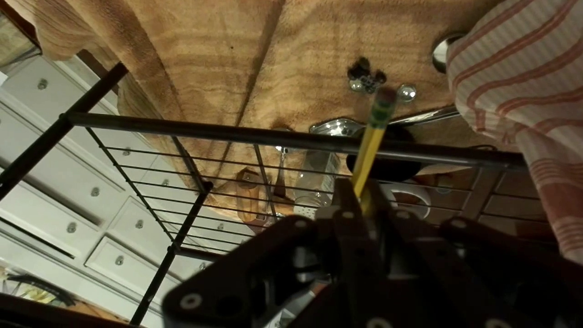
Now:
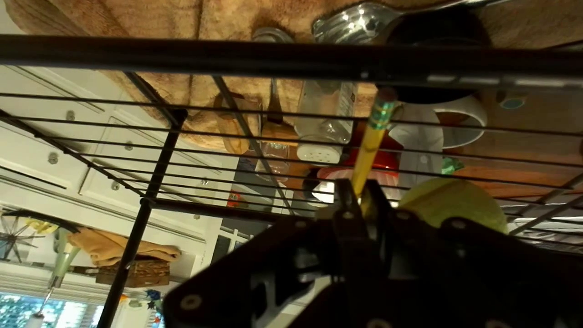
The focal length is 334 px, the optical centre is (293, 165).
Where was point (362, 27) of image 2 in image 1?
[339, 132]
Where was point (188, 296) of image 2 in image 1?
on the gripper
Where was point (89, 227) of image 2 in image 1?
[83, 300]
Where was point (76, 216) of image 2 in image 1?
[75, 286]
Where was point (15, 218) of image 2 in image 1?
[17, 285]
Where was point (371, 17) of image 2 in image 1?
[344, 126]
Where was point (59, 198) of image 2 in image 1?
[65, 267]
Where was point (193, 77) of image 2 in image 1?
[226, 157]
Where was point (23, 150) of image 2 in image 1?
[48, 217]
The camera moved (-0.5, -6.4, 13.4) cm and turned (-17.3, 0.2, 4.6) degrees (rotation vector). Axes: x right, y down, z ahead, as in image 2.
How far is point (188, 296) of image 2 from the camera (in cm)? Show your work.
In image 1: it moves with the camera, so can't triangulate
Estimated depth ≈ 8.6 cm
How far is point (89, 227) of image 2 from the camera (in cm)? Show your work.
In image 1: (83, 300)
Lens distortion: small
Without the rotation = (83, 300) rotated by (17.3, -0.2, -4.6) degrees = (104, 208)
Shift in y = 208 - 227 = -19 px
Pixels from centre = 208 - 165 = 43 px
Depth = (focal length · move down - pixels from centre · move ahead) / shift = (334 · (-6.4) - 43 · 13.4) / (-19) = (-2137.6 - 576.2) / (-19) = -2713.8 / (-19) = 142.8 cm
